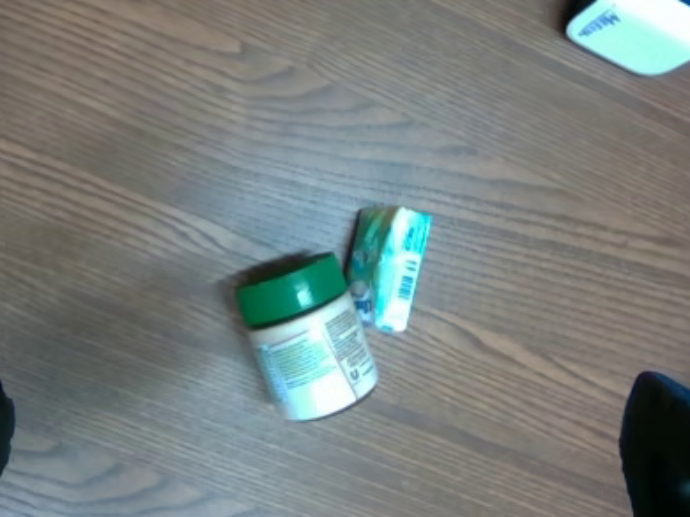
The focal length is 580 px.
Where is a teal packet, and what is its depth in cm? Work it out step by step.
Position in the image: (391, 227)
Edge pixels: (370, 323), (398, 207)
Size in pixels = √((398 − 370)² + (323 − 207)²) = 119 px
Actual size ≈ 7.3 cm
Depth = focal length × actual size / size in pixels = 580 × 7.3 / 119 = 35.6 cm
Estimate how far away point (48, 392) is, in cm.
35.7
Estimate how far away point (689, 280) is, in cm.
44.8
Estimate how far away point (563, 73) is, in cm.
44.2
